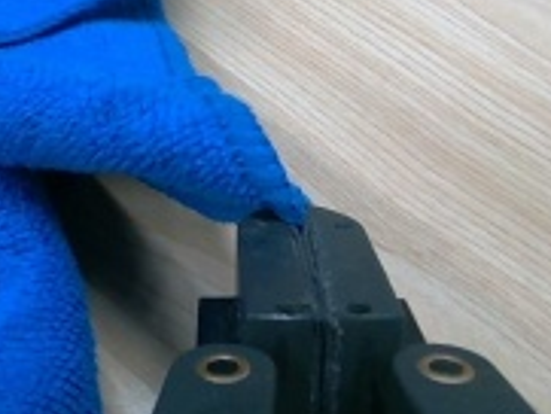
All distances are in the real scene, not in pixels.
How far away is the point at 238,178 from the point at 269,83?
91 mm

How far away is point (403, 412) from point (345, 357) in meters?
0.013

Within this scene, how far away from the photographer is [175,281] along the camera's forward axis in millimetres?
156

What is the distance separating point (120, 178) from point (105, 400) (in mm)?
59

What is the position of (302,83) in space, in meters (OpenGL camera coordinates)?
(0.008, 0.035, -0.192)

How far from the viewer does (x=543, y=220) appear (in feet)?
0.543

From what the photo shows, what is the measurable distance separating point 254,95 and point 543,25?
9.1 cm

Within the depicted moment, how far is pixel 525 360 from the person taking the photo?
5.74 inches

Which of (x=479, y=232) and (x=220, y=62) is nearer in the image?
(x=479, y=232)

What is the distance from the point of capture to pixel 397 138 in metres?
0.181

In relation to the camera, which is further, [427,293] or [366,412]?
[427,293]

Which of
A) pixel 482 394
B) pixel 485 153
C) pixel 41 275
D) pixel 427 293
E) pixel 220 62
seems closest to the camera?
pixel 482 394

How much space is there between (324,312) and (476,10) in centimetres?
15.6

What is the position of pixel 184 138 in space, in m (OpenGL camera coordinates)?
(-0.015, 0.011, -0.105)

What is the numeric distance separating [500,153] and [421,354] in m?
0.116

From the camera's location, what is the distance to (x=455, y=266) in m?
0.159

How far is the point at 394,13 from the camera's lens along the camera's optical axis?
208 millimetres

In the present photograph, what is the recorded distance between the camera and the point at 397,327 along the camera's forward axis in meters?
0.079

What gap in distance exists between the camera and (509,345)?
5.81 inches

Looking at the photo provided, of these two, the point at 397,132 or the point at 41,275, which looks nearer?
the point at 41,275

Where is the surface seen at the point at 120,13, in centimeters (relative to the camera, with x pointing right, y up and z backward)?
(-4.4, 5.5, -18.7)

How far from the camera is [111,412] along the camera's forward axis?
0.139 m

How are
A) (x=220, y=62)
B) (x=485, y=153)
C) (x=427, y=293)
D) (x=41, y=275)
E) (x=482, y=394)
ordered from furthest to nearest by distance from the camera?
(x=220, y=62) > (x=485, y=153) > (x=427, y=293) > (x=41, y=275) > (x=482, y=394)
